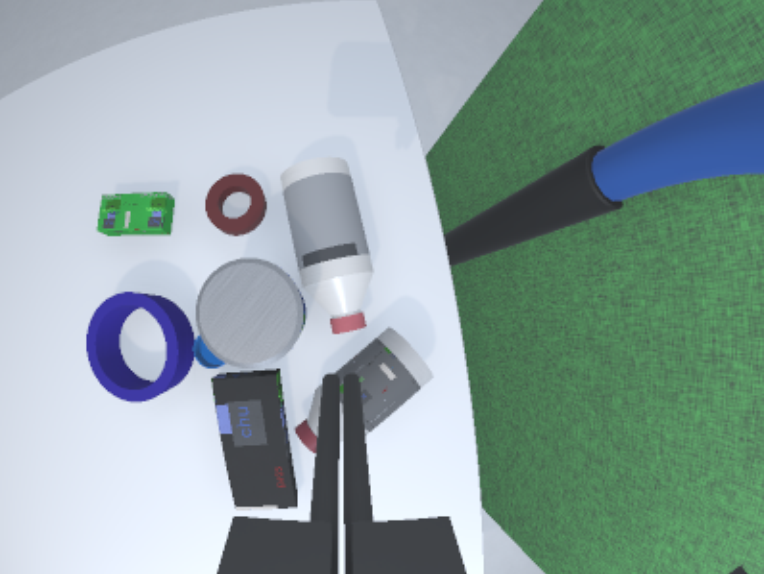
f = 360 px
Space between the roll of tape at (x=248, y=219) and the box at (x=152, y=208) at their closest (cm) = 4.0cm
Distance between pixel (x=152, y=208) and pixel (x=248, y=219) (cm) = 9.8cm
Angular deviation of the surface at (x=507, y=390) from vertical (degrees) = 0 deg
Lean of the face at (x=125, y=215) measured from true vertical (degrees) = 90 deg
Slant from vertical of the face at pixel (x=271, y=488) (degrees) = 90 deg
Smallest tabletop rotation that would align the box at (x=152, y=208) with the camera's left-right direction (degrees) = 1 deg
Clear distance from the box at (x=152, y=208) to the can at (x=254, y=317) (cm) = 9.1cm
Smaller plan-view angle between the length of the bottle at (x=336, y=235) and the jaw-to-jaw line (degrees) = 77 deg
